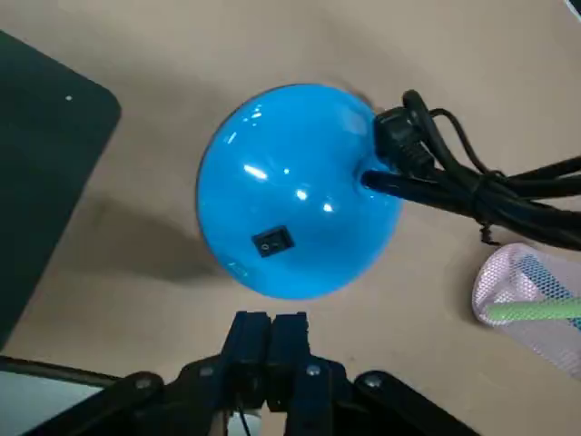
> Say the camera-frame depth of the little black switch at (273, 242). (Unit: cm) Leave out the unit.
19.4
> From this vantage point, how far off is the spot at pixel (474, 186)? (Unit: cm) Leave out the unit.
13.8
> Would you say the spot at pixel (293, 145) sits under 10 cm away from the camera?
No
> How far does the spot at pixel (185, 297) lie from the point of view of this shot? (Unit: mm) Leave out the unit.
220
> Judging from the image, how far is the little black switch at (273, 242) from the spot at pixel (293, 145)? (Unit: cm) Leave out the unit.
6.1
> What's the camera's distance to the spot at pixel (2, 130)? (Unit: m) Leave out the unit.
0.168
